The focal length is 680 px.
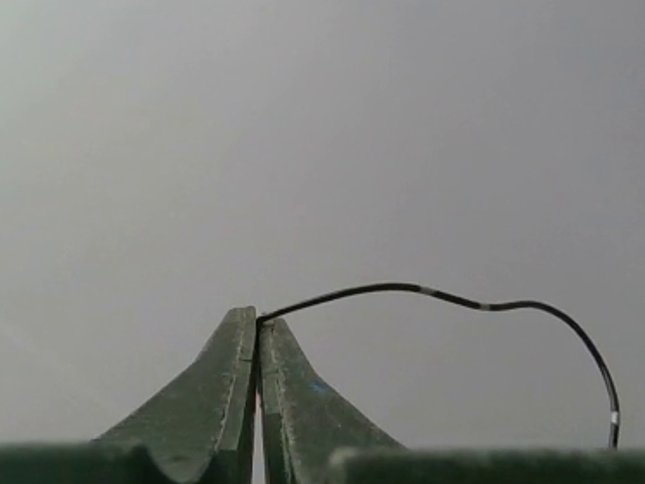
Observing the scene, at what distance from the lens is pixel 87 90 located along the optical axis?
68.0cm

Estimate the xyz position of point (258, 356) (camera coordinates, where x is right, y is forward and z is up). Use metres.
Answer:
(-0.011, 0.113, -0.019)

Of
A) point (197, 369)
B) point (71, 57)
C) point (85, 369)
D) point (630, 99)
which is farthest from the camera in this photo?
point (630, 99)

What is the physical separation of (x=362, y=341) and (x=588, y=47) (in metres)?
0.394

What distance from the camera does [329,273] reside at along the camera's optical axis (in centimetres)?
67.0

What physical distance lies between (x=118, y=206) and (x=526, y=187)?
0.411 m

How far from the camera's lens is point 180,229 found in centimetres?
66.4

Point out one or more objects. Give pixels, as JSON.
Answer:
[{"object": "thin black wire", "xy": [417, 289]}]

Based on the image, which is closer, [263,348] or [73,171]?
[263,348]

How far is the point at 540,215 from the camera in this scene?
0.702m

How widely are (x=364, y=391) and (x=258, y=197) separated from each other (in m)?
0.215

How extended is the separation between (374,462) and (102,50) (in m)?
0.726

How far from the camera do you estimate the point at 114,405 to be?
629mm

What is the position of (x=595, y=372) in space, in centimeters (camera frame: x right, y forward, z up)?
(26.4, 68.0, -12.7)

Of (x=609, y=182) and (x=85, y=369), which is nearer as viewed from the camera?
(x=85, y=369)

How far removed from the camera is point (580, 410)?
67.2 centimetres

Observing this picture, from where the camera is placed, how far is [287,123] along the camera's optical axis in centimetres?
69.3

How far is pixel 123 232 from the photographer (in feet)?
2.157
